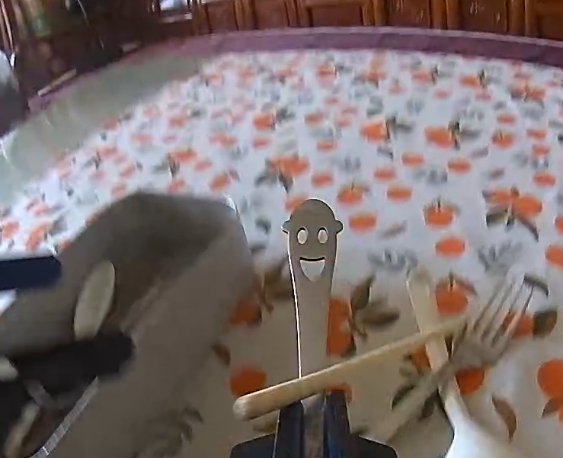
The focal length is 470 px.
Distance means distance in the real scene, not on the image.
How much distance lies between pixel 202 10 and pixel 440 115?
1467 mm

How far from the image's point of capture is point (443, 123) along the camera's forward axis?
0.455m

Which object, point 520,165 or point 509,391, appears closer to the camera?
point 509,391

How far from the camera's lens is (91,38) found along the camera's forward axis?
179.0 centimetres

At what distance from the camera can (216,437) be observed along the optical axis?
22.7cm

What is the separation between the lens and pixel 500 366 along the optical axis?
222 mm

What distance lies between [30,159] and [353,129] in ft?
1.685

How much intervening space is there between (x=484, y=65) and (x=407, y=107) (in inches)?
7.42

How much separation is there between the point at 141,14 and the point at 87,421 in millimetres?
2025

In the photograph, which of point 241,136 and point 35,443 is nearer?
point 35,443

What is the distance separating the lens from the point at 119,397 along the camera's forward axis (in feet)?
0.698

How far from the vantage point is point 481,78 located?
545mm

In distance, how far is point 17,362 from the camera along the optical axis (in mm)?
119

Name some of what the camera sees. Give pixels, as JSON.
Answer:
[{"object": "pale chopstick", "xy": [353, 370]}]

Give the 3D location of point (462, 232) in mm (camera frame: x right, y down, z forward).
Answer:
(127, 1, 314)

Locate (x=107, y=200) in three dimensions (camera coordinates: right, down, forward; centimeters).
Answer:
(-18.5, -3.4, 47.5)

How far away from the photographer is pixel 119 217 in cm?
34.7

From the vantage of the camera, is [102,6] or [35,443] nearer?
[35,443]
